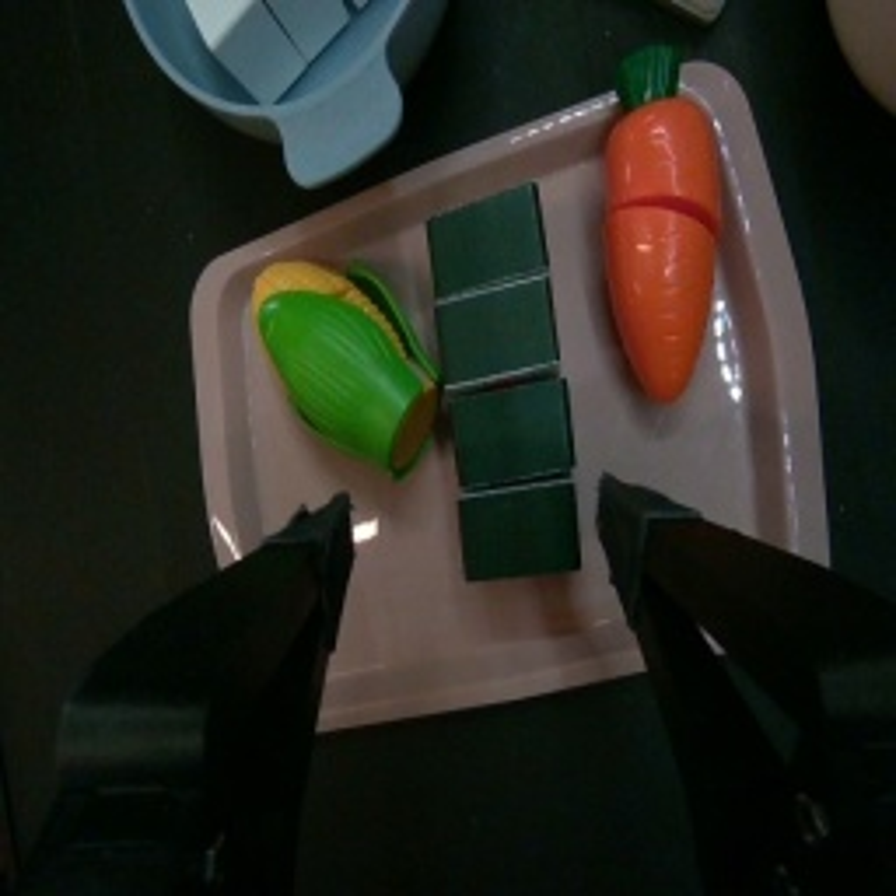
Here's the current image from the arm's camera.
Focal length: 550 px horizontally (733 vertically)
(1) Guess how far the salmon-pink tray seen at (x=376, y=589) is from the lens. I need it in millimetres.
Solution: 219 millimetres
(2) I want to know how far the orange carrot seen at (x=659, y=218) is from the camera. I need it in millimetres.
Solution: 169 millimetres
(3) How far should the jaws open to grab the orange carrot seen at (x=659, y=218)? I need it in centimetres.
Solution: 3.4 centimetres
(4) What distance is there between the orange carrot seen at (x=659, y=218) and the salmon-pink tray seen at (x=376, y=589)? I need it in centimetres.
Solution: 14.3 centimetres
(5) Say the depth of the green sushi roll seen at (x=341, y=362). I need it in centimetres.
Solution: 18.1 centimetres
